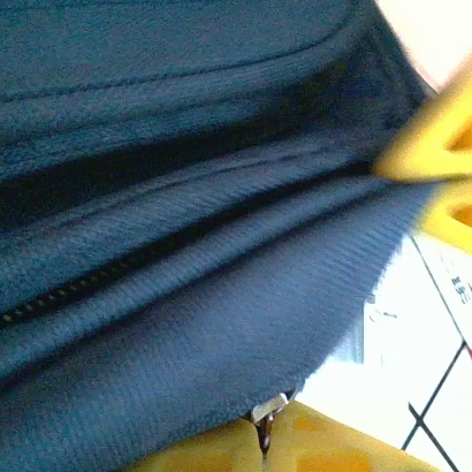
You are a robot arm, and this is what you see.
What is the two-direction offset between the gripper axis and the backpack at 115,269? Tell me briefly.
Answer:
0.020 metres left and 0.043 metres up.
Where's the pen at 471,327 relative to the claw, left or right? Tell me briefly.
Answer:
Right.
How far in front of the tool tip does the pen at 471,327 sit along the tool axis, ignoring sideways offset? Tell me briefly.
Answer:
Around 0.157 metres forward.
